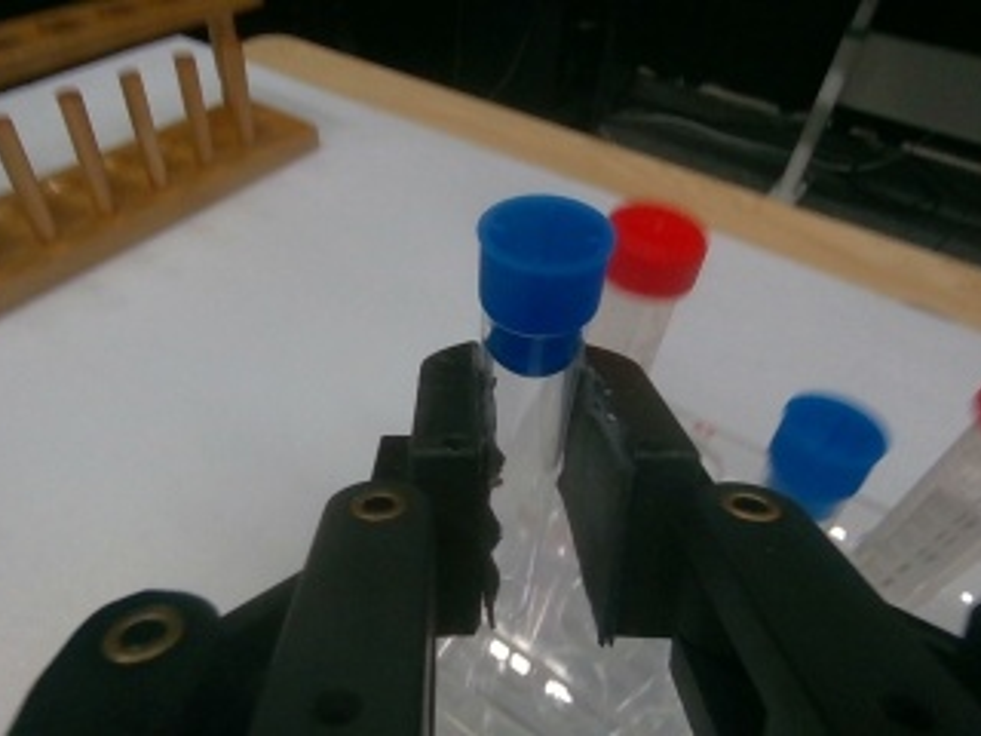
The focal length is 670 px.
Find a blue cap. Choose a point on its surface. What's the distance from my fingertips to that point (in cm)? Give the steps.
Where the fingertips would meet: at (511, 406), depth ≈ 11.2 cm
Blue cap: at (544, 234), depth ≈ 6.6 cm
Forward = object depth − fingertip depth = 6.6 − 11.2 = -4.6 cm
Right of the fingertips ≈ 0.0 cm
Down from the fingertips ≈ -2.0 cm
Total distance = √(forward² + right² + down²) = √((-4.6)² + 0.0² + (-2.0)²) = 5.0 cm
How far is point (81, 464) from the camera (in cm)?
23.5
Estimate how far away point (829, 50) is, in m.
1.812
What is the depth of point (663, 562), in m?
0.077
